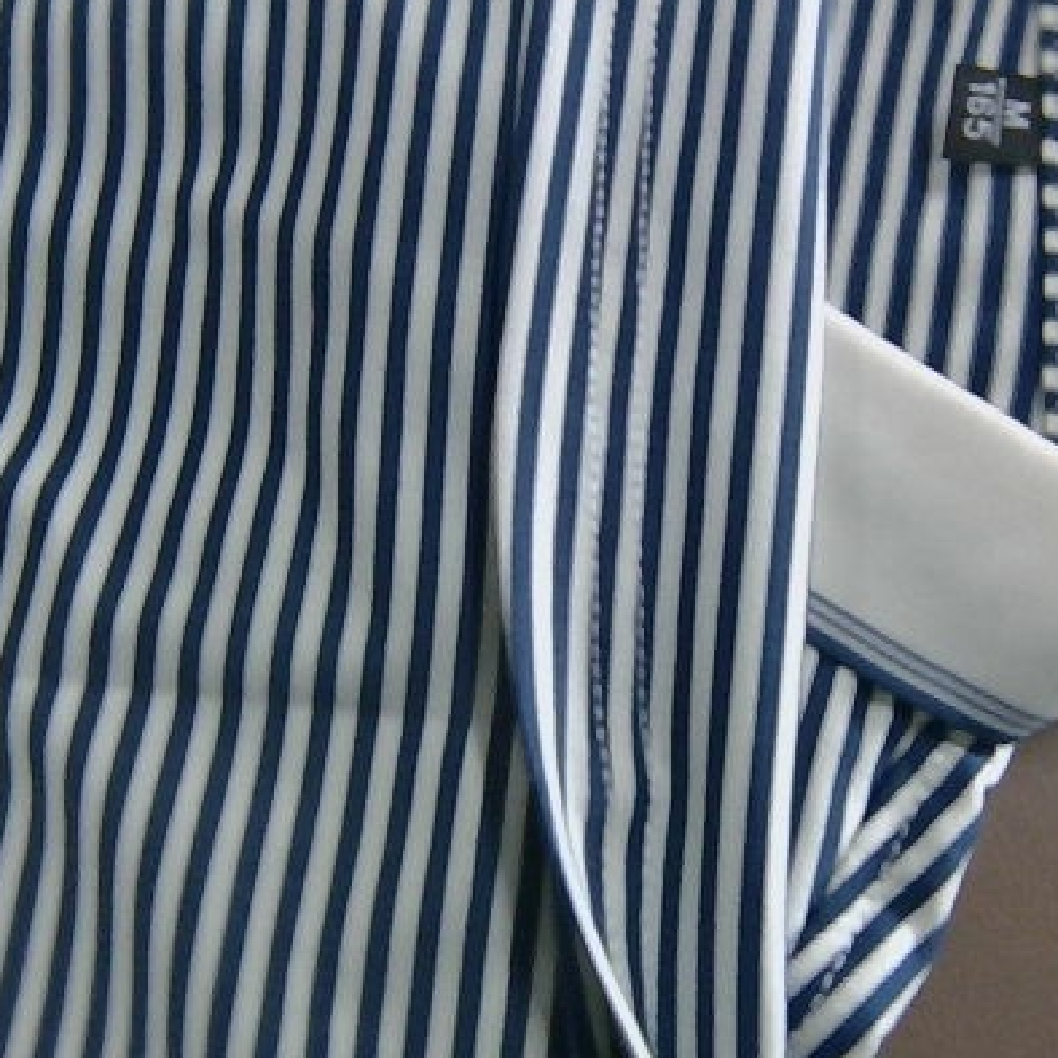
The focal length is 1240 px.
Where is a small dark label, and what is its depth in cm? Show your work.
Position in the image: (994, 106)
Edges: (988, 163), (1003, 73)
Apparent size = sqrt((1003 - 988)**2 + (163 - 73)**2) = 91 px
Real size ~ 1.3 cm
Distance from the camera = focal length * real size / apparent size = 1240 * 1.3 / 91 = 17.7 cm
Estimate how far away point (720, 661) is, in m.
0.159
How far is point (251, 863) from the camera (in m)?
0.164
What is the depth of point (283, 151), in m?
0.185
